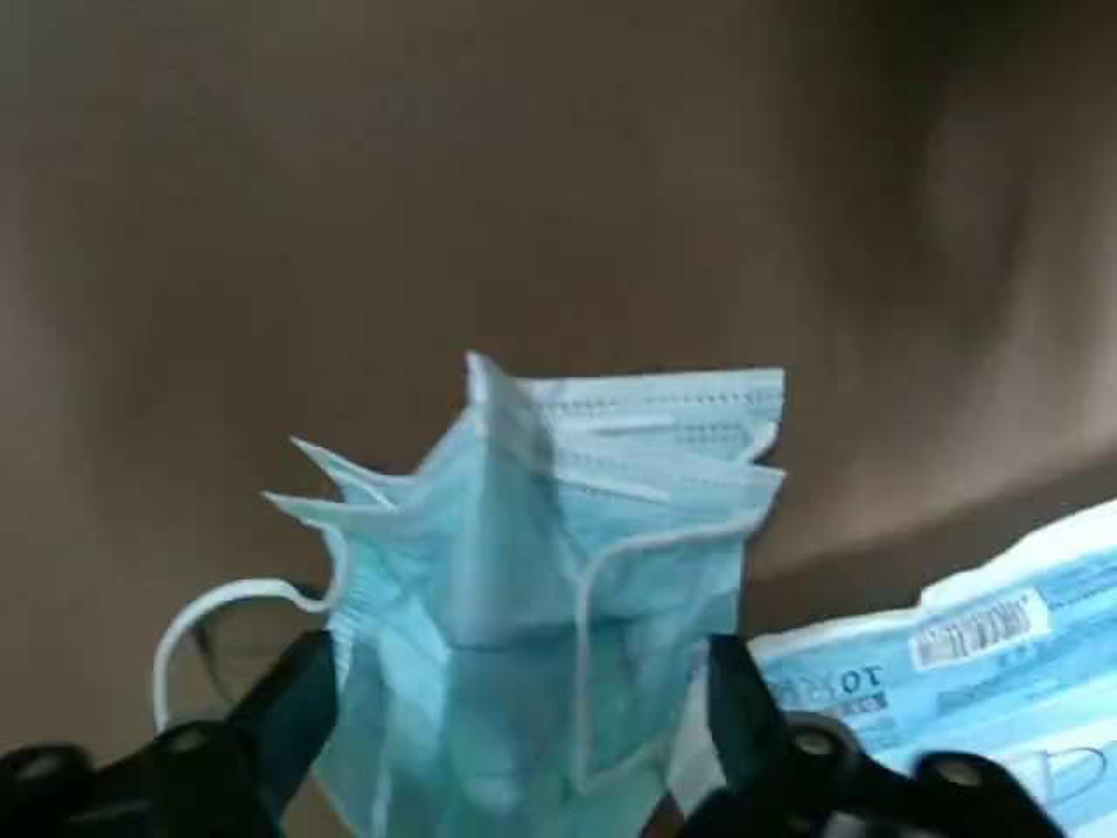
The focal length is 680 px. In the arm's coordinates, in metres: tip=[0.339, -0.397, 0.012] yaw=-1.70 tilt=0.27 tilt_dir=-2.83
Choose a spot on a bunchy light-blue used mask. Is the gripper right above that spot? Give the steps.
Bunchy light-blue used mask: pixel (533, 585)
Where the gripper would land: (525, 648)
Gap right in the image ≈ 0.001 m
Gap up in the image ≈ 0.022 m
Image right, in the arm's axes = (cos(yaw), sin(yaw)) = (cos(-1.70), sin(-1.70)) = (-0.129, -0.992)
Image up, in the arm's axes = (-sin(yaw), cos(yaw)) = (0.992, -0.129)
Move = gap right · image right + gap up · image up = 0.001 · (-0.129, -0.992) + 0.022 · (0.992, -0.129) = (0.022, -0.004) m
New position = tip + move = (0.339, -0.397) + (0.022, -0.004) = (0.361, -0.401) m
Distance to move = √(0.022² + (-0.004)²) = 0.022 m
Lined up (within 0.02 m)? 0.022 ≥ 0.02, so no
